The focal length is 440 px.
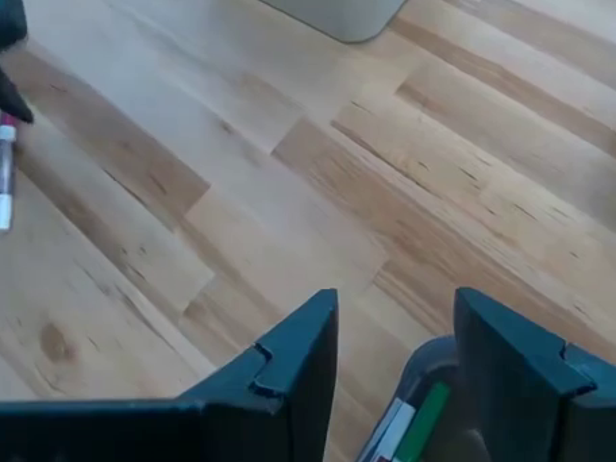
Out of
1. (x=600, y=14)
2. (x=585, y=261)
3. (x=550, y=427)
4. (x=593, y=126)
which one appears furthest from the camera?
(x=600, y=14)

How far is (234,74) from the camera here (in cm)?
35.6

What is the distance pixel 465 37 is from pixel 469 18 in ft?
0.06

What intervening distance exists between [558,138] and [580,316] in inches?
4.62

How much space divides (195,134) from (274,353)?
0.993 ft

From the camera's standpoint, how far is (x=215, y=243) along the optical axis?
0.32 metres

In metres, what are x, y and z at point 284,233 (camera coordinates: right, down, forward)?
(-0.015, 0.001, 0.306)

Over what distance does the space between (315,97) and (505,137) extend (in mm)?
141

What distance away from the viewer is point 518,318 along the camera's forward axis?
8.3 cm

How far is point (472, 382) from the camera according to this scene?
0.09 meters

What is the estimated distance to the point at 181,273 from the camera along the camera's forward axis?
1.039 ft

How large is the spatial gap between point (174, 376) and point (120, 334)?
51 millimetres

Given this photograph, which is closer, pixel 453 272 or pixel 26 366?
pixel 453 272

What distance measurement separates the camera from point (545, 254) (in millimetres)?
256

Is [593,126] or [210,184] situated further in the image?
[210,184]

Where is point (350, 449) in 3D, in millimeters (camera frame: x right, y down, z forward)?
(25, 128, 255)

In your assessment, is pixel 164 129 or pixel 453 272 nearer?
pixel 453 272

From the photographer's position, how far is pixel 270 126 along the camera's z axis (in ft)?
1.09

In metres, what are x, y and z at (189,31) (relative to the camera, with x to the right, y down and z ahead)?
(-0.098, -0.167, 0.381)

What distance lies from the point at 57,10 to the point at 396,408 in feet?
1.47

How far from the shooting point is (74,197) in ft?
1.18

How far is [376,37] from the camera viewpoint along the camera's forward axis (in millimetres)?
332

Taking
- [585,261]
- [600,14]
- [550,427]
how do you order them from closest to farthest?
[550,427] < [585,261] < [600,14]
